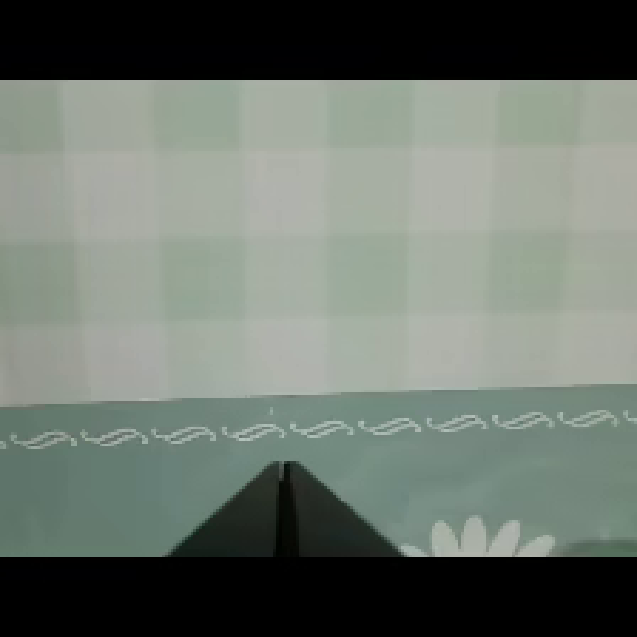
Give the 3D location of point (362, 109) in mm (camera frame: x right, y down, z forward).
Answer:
(42, -120, 320)

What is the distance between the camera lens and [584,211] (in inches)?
13.38

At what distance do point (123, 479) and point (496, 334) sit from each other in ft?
0.713

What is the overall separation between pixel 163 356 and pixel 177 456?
0.185 ft

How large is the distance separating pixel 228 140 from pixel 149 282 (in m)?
0.081

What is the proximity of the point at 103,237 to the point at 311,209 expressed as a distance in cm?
10.5

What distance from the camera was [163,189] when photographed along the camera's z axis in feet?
1.056

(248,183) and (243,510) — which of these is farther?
(248,183)

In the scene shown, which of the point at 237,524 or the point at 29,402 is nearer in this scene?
the point at 237,524

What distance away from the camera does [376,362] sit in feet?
1.149

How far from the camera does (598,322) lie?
35.5 centimetres

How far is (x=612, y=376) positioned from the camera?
0.363 meters

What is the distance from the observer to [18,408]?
343mm

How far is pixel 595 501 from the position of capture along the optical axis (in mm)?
380

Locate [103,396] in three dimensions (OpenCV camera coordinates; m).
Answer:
(-0.091, 0.023, 0.344)

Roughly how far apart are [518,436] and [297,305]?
0.147 m

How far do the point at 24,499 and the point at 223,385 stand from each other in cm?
12.5

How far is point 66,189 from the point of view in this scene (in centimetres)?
31.8

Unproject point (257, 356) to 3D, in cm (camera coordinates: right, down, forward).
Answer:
(-1.0, 0.2, 34.5)

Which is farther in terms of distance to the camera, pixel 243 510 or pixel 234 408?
pixel 234 408

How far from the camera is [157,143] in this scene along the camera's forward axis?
317mm
